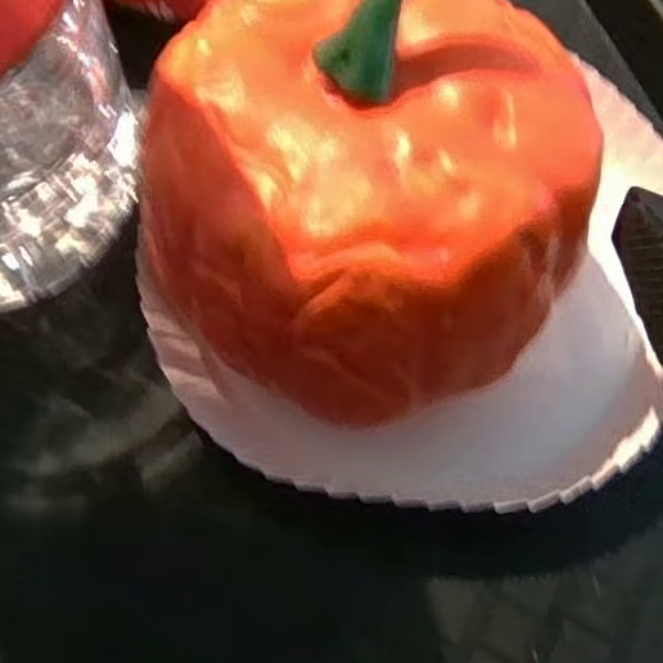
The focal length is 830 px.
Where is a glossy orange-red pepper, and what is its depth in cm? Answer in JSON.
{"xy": [366, 226], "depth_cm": 11.1}
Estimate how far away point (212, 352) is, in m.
0.143
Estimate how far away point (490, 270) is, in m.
0.111
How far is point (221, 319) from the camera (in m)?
0.129
